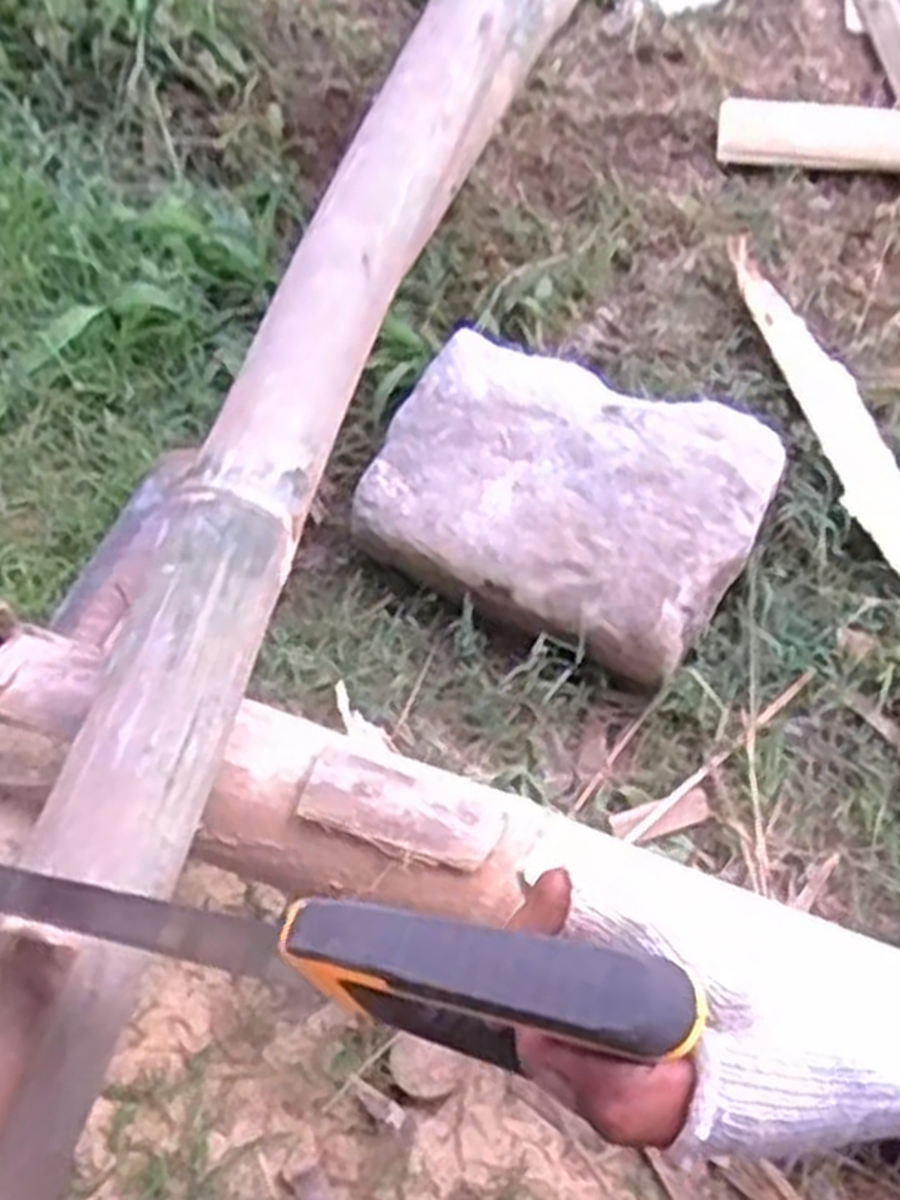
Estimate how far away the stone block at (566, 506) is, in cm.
80.5
